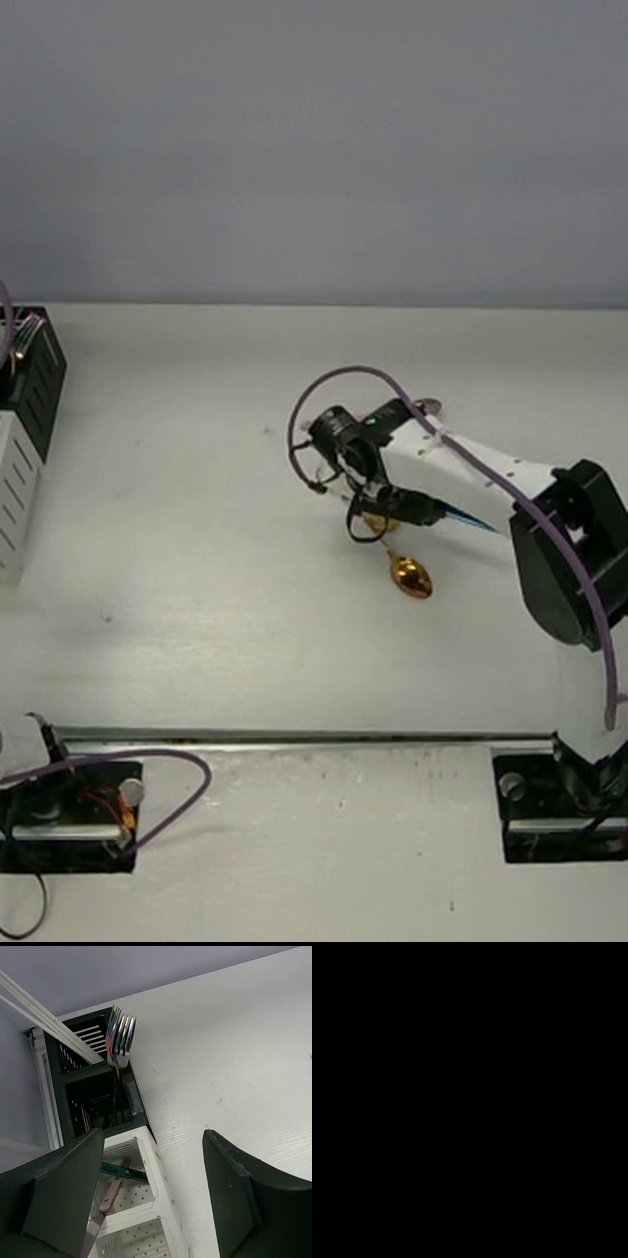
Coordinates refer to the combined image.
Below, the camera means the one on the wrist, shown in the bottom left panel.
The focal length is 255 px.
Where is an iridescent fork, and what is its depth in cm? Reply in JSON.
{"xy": [121, 1037], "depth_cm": 30.3}
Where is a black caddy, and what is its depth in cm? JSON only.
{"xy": [95, 1099], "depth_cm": 40.2}
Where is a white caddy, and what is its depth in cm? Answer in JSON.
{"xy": [151, 1206], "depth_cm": 27.6}
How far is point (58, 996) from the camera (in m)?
0.493
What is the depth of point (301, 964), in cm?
53.2
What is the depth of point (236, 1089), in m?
0.453
